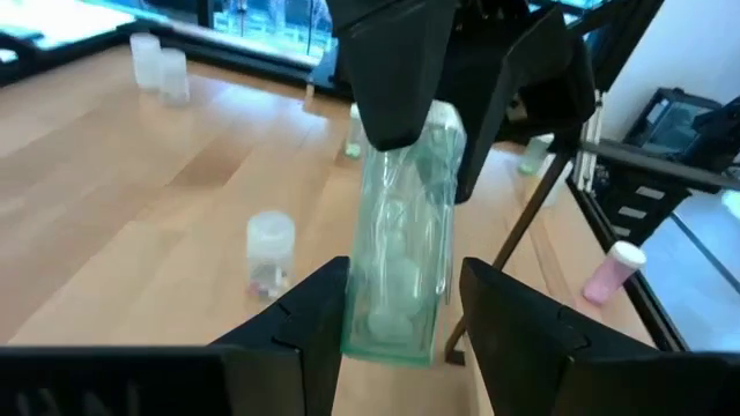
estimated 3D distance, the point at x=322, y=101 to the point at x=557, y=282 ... 42.4 cm
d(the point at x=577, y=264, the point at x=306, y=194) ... 30.0 cm
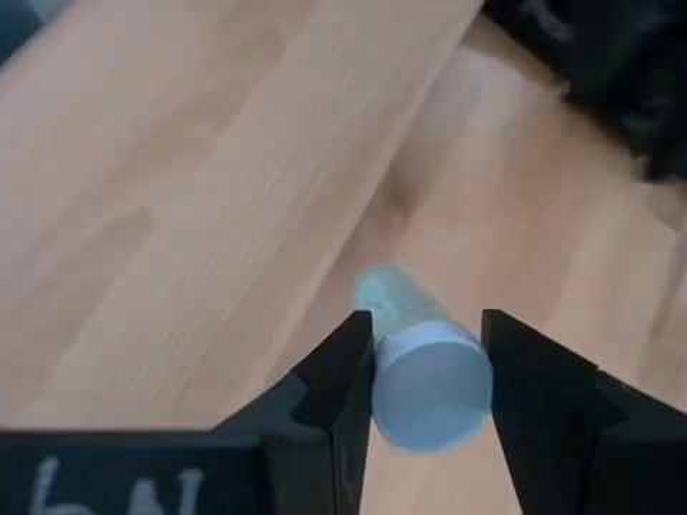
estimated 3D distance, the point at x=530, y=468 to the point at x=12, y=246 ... 24.7 cm
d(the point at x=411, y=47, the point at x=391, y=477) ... 29.1 cm
